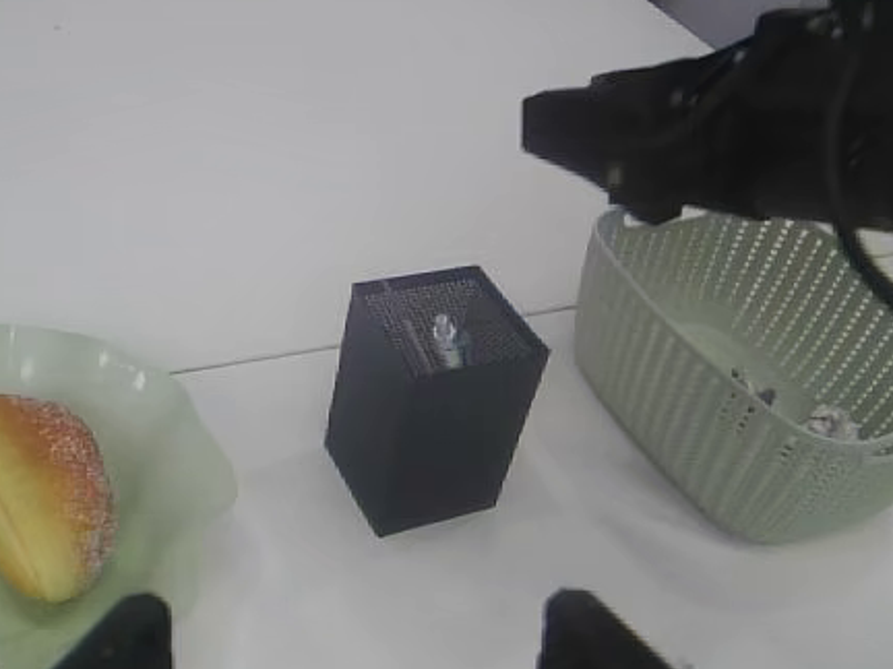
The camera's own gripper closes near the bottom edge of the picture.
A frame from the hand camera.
Input: What is the current distance between the fingertips and the black pen holder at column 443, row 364? Answer in centimetres.
Output: That's about 33.3 centimetres.
